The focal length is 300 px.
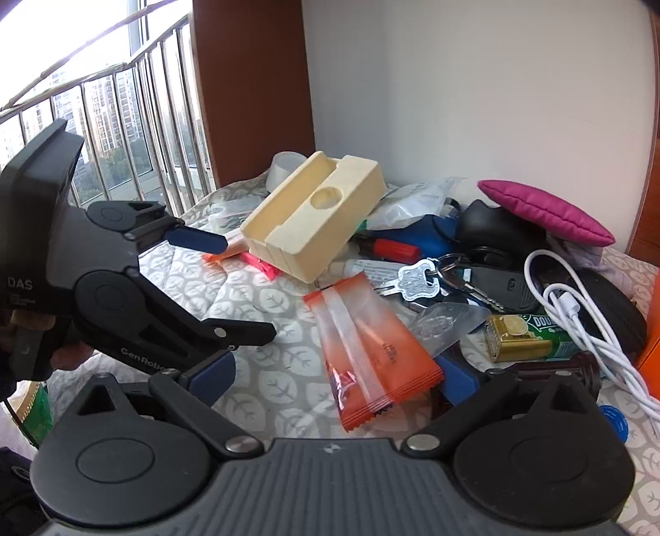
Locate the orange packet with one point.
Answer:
(371,351)

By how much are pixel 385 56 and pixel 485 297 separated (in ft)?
1.143

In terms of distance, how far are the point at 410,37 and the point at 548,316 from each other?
0.363 meters

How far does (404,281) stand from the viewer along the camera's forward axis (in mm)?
209

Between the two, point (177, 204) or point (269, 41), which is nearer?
point (269, 41)

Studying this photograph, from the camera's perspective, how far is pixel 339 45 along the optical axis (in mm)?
354

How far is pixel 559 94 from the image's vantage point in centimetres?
21.7

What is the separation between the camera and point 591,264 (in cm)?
16.6

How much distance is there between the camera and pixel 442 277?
203mm

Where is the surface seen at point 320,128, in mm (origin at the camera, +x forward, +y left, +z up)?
(465, 18, 256)

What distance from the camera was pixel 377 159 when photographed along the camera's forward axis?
434 millimetres

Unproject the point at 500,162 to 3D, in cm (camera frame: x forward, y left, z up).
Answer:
(31.6, -21.0, 14.7)

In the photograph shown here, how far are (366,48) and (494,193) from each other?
325mm

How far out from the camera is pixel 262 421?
0.148 meters

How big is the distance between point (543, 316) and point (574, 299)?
0.025 meters

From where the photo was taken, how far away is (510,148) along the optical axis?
29.7 cm

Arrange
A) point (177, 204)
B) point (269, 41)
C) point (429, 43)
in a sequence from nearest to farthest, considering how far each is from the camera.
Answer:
point (429, 43) → point (269, 41) → point (177, 204)

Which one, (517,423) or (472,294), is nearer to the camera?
(517,423)
